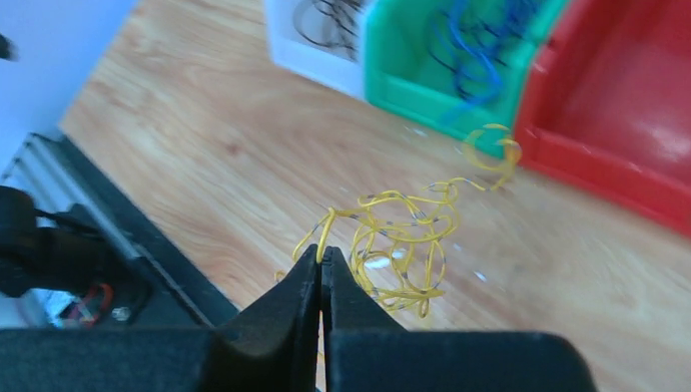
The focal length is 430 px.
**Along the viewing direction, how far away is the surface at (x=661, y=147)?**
27.0 cm

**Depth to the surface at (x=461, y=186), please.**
32.4 cm

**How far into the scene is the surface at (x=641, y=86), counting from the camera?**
28.6 cm

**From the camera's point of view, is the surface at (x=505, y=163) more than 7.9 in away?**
Yes

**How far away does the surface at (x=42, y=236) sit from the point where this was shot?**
40.4 cm

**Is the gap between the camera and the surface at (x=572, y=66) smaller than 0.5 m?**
Yes

